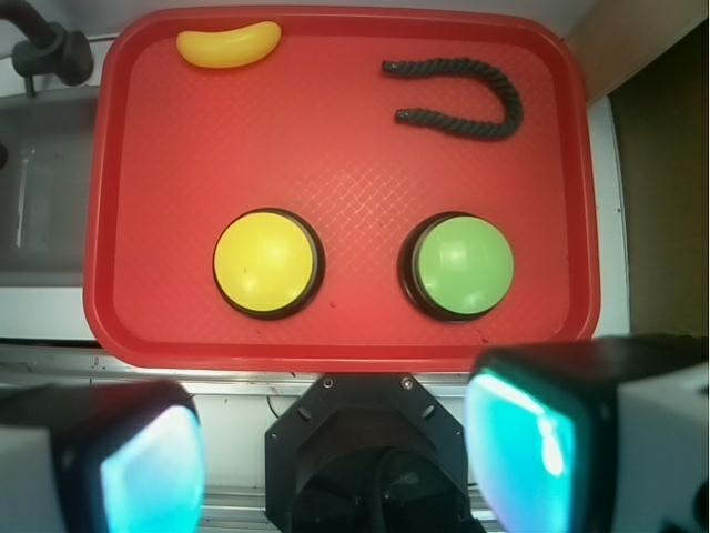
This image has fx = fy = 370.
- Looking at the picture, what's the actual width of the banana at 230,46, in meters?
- approximately 0.030 m
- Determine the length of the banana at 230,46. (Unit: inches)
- approximately 3.4 in
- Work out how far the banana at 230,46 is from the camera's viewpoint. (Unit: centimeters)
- approximately 28.9 cm
